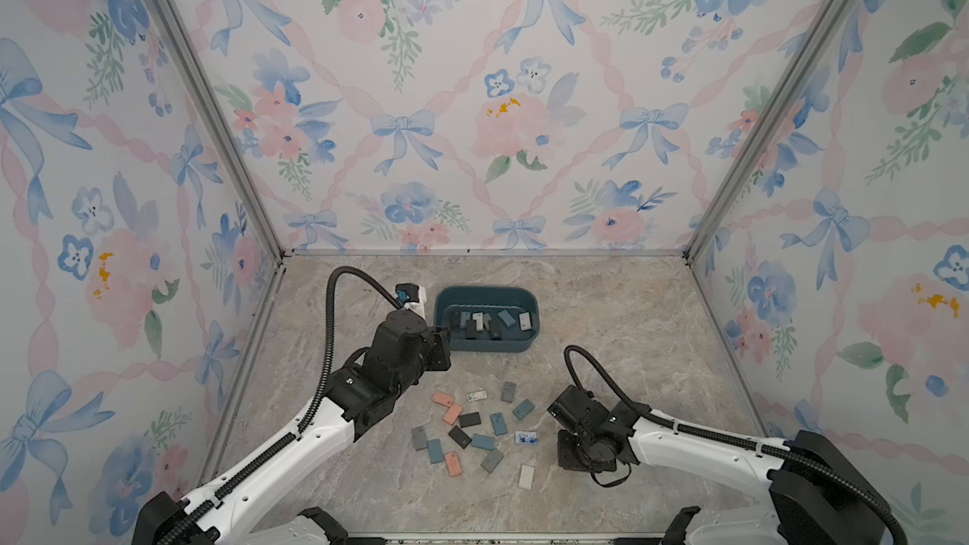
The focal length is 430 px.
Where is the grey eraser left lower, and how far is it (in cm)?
(419, 437), 89.8 cm
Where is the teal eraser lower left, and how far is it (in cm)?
(436, 456), 86.9 cm
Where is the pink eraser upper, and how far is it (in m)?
(448, 399), 0.945 m
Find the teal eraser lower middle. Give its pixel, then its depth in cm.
(487, 442), 89.1 cm
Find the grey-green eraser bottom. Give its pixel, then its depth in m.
(494, 457), 0.870 m
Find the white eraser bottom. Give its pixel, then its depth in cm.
(526, 474), 84.5 cm
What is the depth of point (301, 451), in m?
0.48
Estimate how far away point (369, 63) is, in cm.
87.5
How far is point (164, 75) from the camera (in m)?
0.80
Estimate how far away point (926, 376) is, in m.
0.63
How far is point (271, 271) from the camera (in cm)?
124.0
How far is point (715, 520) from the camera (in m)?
0.61
